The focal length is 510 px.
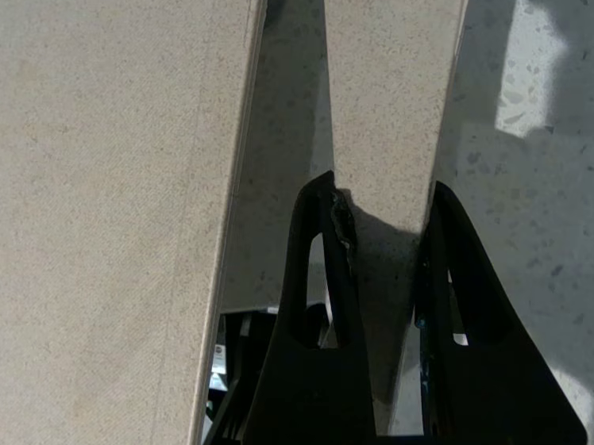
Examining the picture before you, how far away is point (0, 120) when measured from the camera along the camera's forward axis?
0.183 m

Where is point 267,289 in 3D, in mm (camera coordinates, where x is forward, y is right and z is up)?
(177, -10, -23)

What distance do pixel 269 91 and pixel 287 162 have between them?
2.4 centimetres

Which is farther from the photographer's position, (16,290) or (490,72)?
(16,290)

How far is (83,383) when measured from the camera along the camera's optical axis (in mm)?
186

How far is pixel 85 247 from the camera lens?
7.08 inches

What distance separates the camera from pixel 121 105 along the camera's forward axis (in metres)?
0.167

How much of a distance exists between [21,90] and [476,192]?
6.13 inches

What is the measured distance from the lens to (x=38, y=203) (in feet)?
0.604

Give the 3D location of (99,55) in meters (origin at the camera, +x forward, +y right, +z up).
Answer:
(0.167, -0.063, 0.054)

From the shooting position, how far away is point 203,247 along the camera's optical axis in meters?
0.162

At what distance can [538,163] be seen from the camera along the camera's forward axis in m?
0.152

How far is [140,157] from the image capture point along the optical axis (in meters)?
0.167

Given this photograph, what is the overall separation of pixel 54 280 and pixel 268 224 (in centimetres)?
7.9

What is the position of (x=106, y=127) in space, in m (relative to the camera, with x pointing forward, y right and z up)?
(0.170, -0.062, 0.031)

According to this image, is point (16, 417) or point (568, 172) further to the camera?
point (16, 417)

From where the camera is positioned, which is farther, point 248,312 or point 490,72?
point 248,312

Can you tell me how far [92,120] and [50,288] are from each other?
2.46 inches

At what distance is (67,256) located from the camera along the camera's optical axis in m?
0.183

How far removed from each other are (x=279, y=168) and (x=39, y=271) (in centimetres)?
9.4
